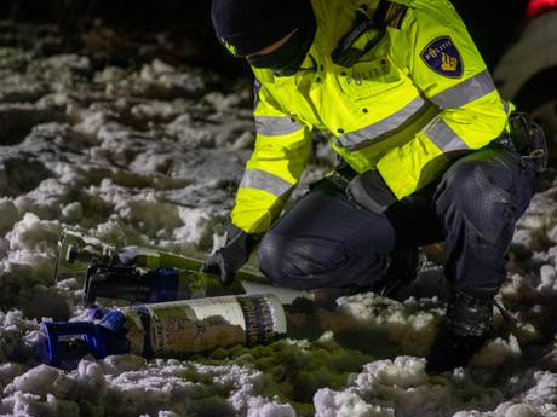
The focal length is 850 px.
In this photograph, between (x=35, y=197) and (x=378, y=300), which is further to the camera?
(x=35, y=197)

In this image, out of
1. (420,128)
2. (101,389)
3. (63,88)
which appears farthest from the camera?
(63,88)

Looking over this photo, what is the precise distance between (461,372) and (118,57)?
17.3 feet

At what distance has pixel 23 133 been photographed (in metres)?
5.15

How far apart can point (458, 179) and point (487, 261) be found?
0.97 feet

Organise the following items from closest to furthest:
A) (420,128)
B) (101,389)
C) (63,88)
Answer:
(101,389) < (420,128) < (63,88)

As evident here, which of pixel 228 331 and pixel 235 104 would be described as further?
pixel 235 104

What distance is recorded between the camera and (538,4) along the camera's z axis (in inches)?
205

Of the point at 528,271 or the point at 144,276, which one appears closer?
the point at 144,276

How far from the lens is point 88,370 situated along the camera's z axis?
245 centimetres

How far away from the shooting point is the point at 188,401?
243cm

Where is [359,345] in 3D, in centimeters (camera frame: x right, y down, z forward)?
(29, 49, 309)

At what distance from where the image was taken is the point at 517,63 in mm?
5213

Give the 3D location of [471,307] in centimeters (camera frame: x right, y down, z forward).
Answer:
(65, 34, 292)

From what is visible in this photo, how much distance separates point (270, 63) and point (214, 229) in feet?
3.95

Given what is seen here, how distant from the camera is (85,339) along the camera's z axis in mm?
2597

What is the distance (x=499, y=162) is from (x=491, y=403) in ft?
2.57

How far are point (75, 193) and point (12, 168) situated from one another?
474 millimetres

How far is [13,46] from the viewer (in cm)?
743

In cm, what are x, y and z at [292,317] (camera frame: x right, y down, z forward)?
(5, 41, 318)

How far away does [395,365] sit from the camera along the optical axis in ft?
8.87

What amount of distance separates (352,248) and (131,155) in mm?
2094

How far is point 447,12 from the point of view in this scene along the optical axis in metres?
2.84
